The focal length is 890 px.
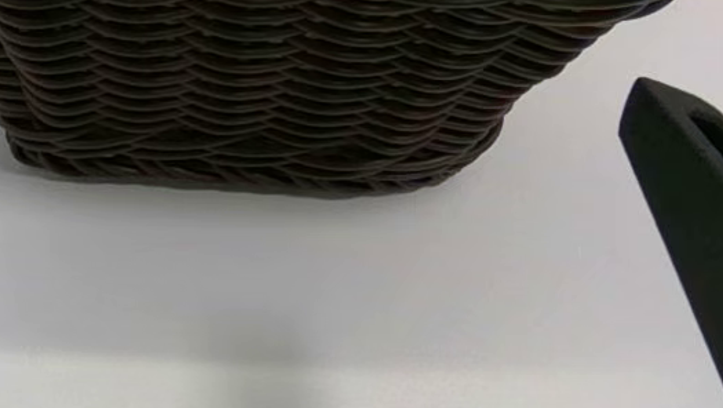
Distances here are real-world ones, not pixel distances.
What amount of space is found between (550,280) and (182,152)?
0.101 meters

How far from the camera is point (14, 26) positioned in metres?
0.186

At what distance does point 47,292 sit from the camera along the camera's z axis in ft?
0.706

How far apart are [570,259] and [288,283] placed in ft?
0.249

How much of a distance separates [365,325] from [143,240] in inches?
2.44

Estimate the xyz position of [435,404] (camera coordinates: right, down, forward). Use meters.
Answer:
(0.016, 0.045, 0.210)

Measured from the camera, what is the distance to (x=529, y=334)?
0.747ft

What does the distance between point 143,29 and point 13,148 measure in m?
0.070

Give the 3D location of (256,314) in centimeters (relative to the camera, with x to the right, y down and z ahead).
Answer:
(-2.6, 2.7, 22.0)

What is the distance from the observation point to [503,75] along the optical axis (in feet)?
0.687

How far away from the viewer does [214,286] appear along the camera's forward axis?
224 millimetres

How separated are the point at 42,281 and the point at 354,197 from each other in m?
0.088

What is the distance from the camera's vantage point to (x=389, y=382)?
21.2cm

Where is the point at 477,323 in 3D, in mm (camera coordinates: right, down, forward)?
(27, 29, 227)

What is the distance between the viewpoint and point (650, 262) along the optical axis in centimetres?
25.0

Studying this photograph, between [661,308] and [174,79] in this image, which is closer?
[174,79]

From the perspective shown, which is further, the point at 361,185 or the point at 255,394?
the point at 361,185

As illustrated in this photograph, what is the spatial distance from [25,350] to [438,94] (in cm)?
11.5

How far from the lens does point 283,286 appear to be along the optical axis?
0.227 meters

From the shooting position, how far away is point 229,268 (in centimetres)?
22.8
